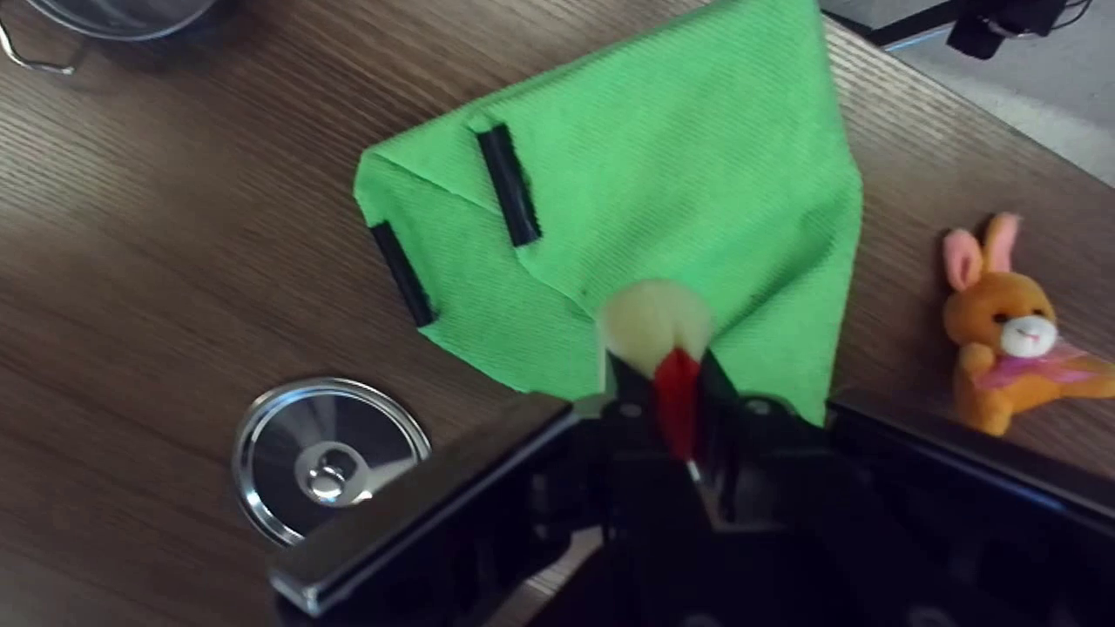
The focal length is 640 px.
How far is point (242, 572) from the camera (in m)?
0.328
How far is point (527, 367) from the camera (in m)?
0.294
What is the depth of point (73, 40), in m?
0.265
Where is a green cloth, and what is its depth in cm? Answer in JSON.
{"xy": [679, 131], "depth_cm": 25.9}
